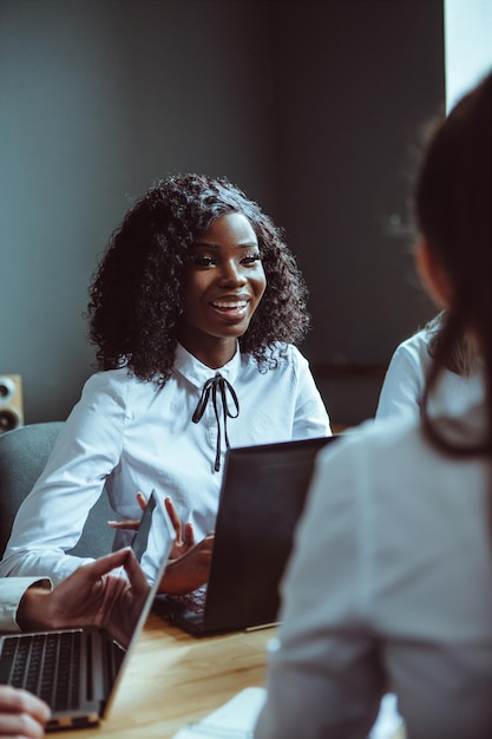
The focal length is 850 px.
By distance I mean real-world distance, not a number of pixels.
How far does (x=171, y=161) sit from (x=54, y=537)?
2650 mm

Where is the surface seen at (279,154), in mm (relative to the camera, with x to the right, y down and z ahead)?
(160, -1042, 4117)

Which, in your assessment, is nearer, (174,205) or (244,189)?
(174,205)

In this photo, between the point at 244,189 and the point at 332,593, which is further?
the point at 244,189

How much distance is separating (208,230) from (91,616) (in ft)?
2.78

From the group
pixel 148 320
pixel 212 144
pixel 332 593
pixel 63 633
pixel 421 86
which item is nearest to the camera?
pixel 332 593

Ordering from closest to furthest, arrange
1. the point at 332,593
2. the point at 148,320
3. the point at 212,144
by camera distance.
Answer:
the point at 332,593 < the point at 148,320 < the point at 212,144

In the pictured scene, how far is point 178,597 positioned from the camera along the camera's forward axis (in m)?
1.30

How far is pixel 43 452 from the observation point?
1.81 meters

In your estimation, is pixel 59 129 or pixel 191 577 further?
pixel 59 129

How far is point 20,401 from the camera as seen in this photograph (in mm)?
3424

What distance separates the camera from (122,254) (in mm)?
1820

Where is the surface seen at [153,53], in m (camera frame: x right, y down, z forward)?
(-0.41, -1.40, 3.77)

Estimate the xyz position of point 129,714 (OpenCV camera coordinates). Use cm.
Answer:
(-13, 38, 94)

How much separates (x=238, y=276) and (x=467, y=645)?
127 centimetres

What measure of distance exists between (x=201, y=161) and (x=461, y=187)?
138 inches

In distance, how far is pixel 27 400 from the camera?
3512 mm

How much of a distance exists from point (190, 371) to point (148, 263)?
236 millimetres

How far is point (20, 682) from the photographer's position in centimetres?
97

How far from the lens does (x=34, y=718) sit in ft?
2.75

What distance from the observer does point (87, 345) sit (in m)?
3.66

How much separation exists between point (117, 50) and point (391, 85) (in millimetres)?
1187

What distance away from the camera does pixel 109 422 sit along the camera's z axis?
163 centimetres
